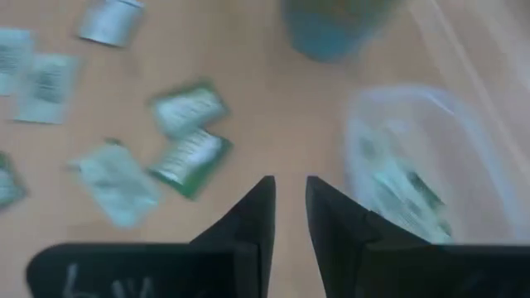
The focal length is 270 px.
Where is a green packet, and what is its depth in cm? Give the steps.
Pixel: (188, 162)
Opposite edges: (171, 184), (208, 133)
Span in the image = √((208 - 171)² + (184 - 133)²) = 63 px
Real span ≈ 4.7 cm
Distance = focal length × real span / span in the image = 270 × 4.7 / 63 = 20.1 cm
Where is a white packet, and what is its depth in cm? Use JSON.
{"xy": [15, 37], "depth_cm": 21.7}
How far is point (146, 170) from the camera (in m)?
0.191
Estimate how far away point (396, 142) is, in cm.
22.1
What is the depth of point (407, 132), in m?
0.227
